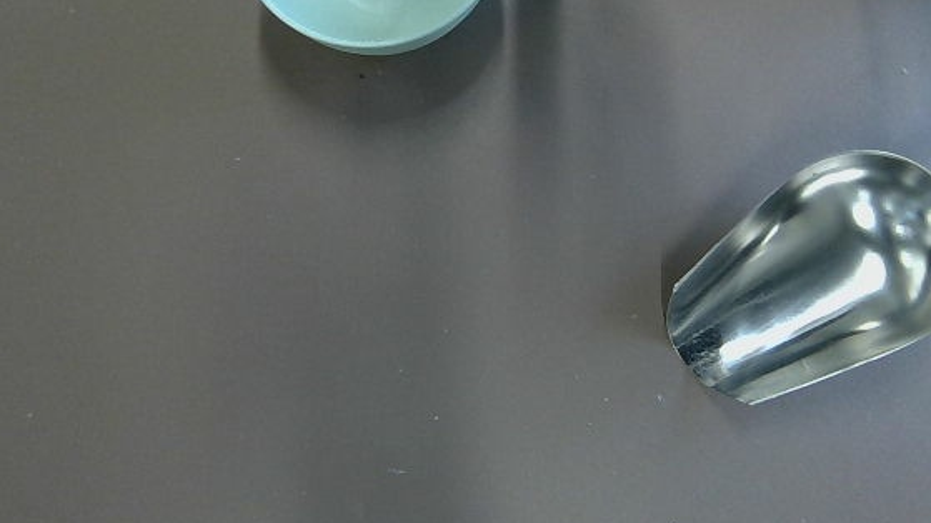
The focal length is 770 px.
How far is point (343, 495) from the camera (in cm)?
38.9
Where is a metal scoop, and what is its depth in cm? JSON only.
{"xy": [848, 263], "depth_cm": 38.3}
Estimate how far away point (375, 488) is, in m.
0.390
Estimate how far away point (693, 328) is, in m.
0.391
